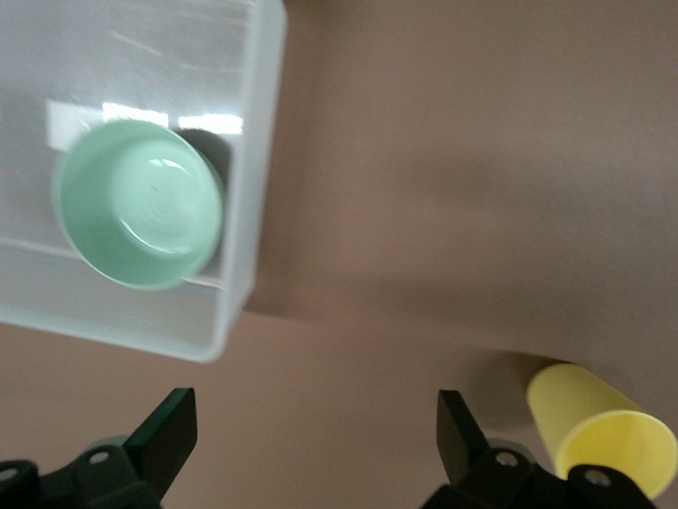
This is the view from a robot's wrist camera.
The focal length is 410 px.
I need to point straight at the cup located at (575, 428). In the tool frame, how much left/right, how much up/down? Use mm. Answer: The alignment correction needed for the cup located at (575, 428) in the tool frame is 166 millimeters right and 60 millimeters down.
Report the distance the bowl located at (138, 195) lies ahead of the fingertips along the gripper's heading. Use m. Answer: The forward distance from the fingertips along the gripper's pointing direction to the bowl located at (138, 195) is 0.176 meters.
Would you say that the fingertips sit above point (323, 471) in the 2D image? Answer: Yes.
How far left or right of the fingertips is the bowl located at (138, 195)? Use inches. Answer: The lateral shift required before the jaws line up with the bowl located at (138, 195) is 6.1 inches left.
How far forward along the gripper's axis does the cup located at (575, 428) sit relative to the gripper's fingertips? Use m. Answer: Depth-wise, along the approach, the cup located at (575, 428) lies in front of the fingers by 0.102 meters.
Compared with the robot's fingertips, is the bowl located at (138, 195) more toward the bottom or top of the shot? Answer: The bowl located at (138, 195) is closer to the top edge than the robot's fingertips.
